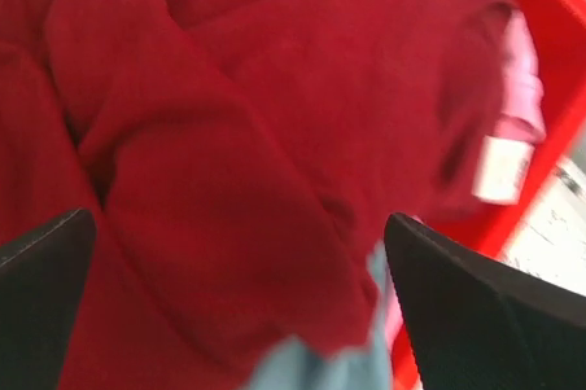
The white label or the red plastic basket at (577, 42): which one is nearer the fingertips? the white label
Give the straight-line distance between the red cloth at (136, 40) and the tool tip. roughly 7.9 cm
